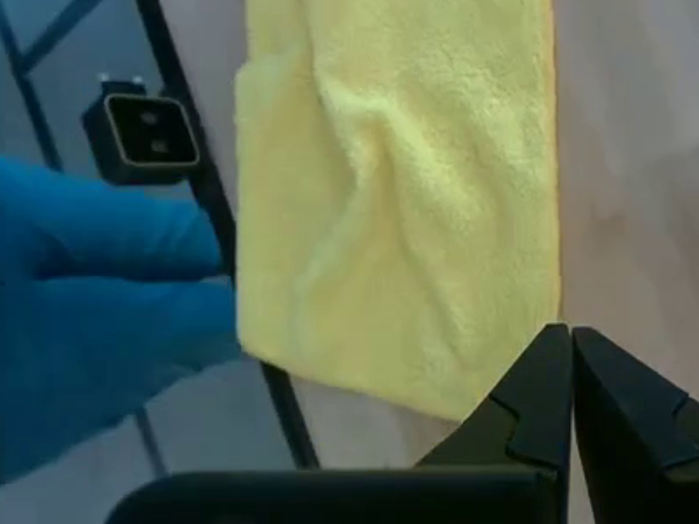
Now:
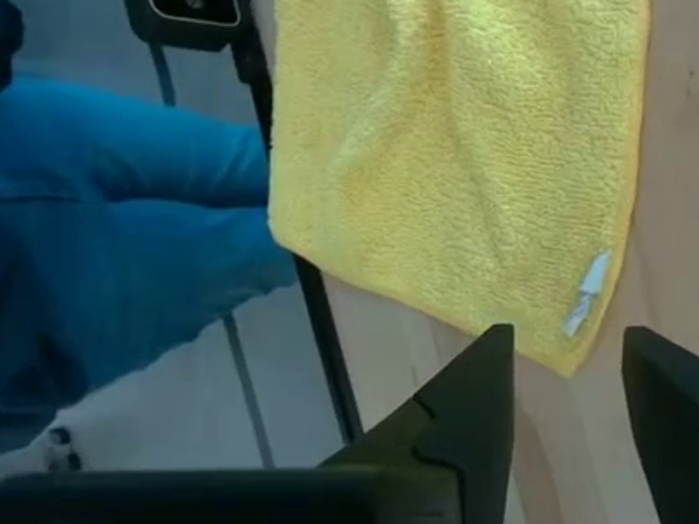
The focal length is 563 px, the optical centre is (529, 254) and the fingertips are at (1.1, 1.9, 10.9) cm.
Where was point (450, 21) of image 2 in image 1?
[399, 166]
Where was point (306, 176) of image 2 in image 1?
[272, 291]
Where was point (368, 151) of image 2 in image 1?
[331, 269]
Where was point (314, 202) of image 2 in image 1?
[282, 313]
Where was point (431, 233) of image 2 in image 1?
[392, 334]
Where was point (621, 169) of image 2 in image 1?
[547, 275]
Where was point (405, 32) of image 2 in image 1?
[361, 176]
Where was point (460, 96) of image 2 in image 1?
[411, 223]
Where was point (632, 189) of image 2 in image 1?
[557, 290]
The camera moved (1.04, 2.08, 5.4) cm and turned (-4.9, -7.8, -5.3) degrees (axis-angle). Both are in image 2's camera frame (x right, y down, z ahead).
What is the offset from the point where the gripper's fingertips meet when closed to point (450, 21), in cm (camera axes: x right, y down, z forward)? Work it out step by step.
Same point in image 1: (399, 166)
Lens distortion: small
Corrected for the turn = (399, 166) rotated by (4.9, 7.8, 5.3) degrees = (487, 110)
Disparity in y = 110 - 21 = 89 px
Pixels from centre = 110 - 254 = -144 px
Depth = (focal length * move down - pixels from centre * move ahead) / disparity = (563 * 2.08 - (-144) * 5.4) / 89 = (1171.04 - (-777.6)) / 89 = 1948.64 / 89 = 21.9 cm
Right of the camera = (x - centre x) * depth / focal length = (450 - 529) * 21.9 / 563 = -3.1 cm
Down from the camera = (y - centre y) * depth / focal length = (21 - 254) * 21.9 / 563 = -9.1 cm
From the fingertips = (right, down, depth) - fingertips = (-3.1, -9.1, 21.9) - (1.1, 1.9, 10.9) = (-4.2, -11.0, 11.0) cm
Would closing now pinch that exact spot? no
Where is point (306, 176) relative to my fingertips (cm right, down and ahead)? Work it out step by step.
Same point in image 1: (272, 291)
Lens distortion: small
Corrected for the turn = (272, 291) rotated by (4.9, 7.8, 5.3) degrees = (360, 223)
Disparity in x = 360 - 306 = 54 px
Pixels from centre = 360 - 529 = -169 px
Depth = (focal length * move right - pixels from centre * move ahead) / disparity = (563 * 1.04 - (-169) * 5.4) / 54 = (585.52 - (-912.6)) / 54 = 1498.12 / 54 = 27.7 cm
Right of the camera = (x - centre x) * depth / focal length = (306 - 529) * 27.7 / 563 = -11.0 cm
Down from the camera = (y - centre y) * depth / focal length = (176 - 254) * 27.7 / 563 = -3.8 cm
From the fingertips = (right, down, depth) - fingertips = (-11.0, -3.8, 27.7) - (1.1, 1.9, 10.9) = (-12.1, -5.7, 16.8) cm
Would closing now pinch that exact spot? no
